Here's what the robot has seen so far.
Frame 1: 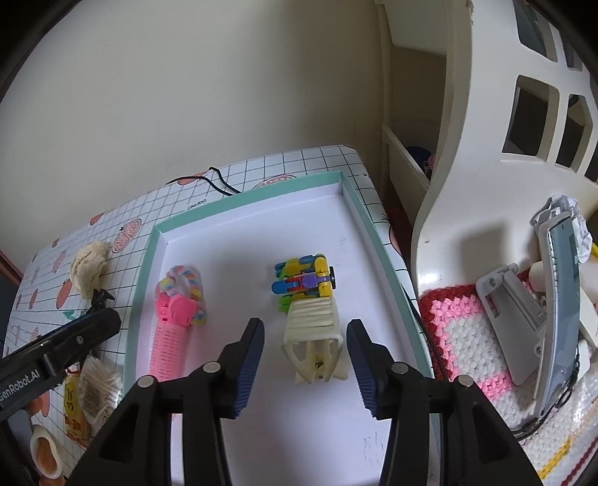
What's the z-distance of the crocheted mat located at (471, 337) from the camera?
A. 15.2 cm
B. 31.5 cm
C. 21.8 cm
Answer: A
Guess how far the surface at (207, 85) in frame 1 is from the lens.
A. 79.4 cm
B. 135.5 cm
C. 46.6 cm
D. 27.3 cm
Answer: D
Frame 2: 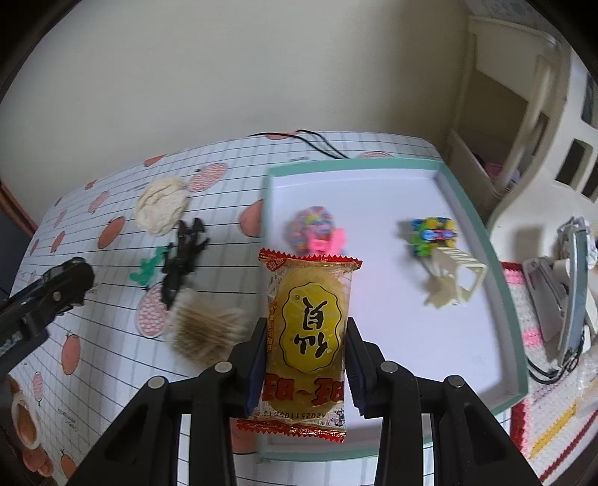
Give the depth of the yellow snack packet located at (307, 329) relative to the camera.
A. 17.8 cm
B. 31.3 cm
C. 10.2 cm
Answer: C
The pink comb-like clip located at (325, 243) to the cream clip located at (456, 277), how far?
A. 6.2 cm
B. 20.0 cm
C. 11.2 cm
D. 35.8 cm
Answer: C
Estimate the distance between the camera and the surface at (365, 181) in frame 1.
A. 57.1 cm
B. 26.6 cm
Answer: B
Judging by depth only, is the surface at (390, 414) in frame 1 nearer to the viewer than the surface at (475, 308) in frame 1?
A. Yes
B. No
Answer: A
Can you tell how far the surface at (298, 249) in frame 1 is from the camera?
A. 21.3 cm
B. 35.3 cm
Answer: A
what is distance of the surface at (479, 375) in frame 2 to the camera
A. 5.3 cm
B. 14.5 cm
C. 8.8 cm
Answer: B
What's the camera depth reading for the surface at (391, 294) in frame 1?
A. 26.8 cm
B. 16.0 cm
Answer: B
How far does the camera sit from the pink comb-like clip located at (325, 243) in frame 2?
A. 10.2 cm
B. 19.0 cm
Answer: B
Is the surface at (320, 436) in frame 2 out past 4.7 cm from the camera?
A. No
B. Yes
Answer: B
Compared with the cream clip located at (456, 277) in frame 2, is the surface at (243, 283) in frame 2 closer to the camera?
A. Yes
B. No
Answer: B
